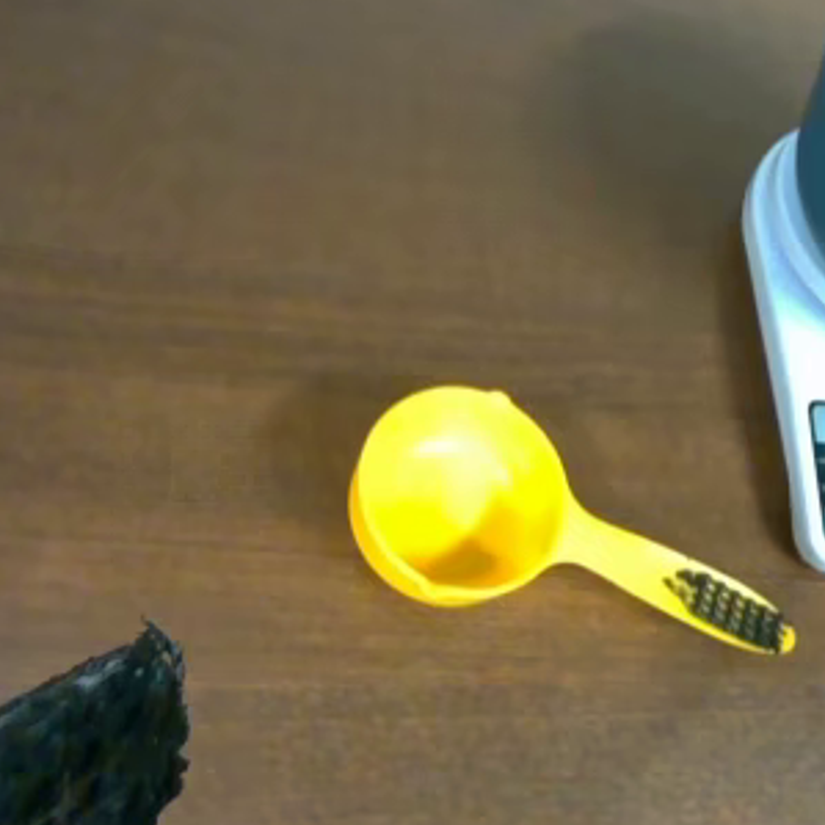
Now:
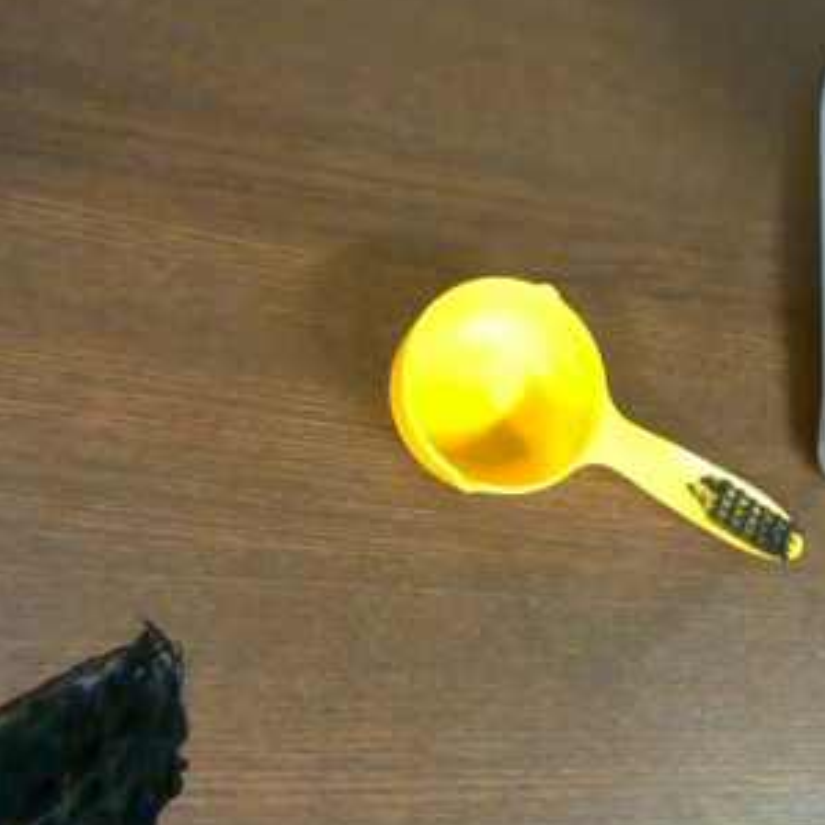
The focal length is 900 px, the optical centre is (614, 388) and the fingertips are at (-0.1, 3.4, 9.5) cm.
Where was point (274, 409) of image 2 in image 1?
[233, 547]
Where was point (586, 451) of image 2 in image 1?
[554, 550]
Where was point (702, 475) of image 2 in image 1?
[678, 569]
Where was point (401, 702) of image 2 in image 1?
out of view
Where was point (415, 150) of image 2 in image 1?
[362, 295]
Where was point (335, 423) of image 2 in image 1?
[296, 555]
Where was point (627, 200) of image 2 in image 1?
[571, 324]
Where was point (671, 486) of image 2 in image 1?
[647, 582]
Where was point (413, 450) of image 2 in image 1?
[376, 565]
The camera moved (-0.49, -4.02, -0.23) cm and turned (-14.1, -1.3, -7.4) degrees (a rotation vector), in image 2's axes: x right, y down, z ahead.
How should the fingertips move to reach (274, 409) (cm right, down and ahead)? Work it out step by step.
Match in image 1: (233, 547)
Lens distortion: small
With the camera's turn undone = (233, 547) rotated by (14.1, 1.3, 7.4) degrees = (256, 276)
Disparity in y = 276 - 409 = -133 px
Pixels from centre = 276 - 388 = -112 px
Depth = (focal length * move down - pixels from centre * move ahead) / disparity = (900 * (-4.02) - (-112) * (-0.23)) / (-133) = (-3618 - 25.76) / (-133) = -3643.76 / (-133) = 27.4 cm
Right of the camera = (x - centre x) * depth / focal length = (274 - 614) * 27.4 / 900 = -10.4 cm
Down from the camera = (y - centre y) * depth / focal length = (409 - 388) * 27.4 / 900 = 0.6 cm
From the fingertips = (right, down, depth) - fingertips = (-10.4, 0.6, 27.4) - (-0.1, 3.4, 9.5) = (-10.3, -2.8, 17.9) cm
Between the fingers? no
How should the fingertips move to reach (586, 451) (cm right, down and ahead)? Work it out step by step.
Match in image 1: (554, 550)
Lens distortion: small
With the camera's turn undone = (554, 550) rotated by (14.1, 1.3, 7.4) degrees = (569, 320)
Disparity in y = 320 - 451 = -131 px
Pixels from centre = 320 - 388 = -68 px
Depth = (focal length * move down - pixels from centre * move ahead) / disparity = (900 * (-4.02) - (-68) * (-0.23)) / (-131) = (-3618 - 15.64) / (-131) = -3633.64 / (-131) = 27.7 cm
Right of the camera = (x - centre x) * depth / focal length = (586 - 614) * 27.7 / 900 = -0.9 cm
Down from the camera = (y - centre y) * depth / focal length = (451 - 388) * 27.7 / 900 = 1.9 cm
From the fingertips = (right, down, depth) - fingertips = (-0.9, 1.9, 27.7) - (-0.1, 3.4, 9.5) = (-0.8, -1.5, 18.2) cm
Between the fingers? no
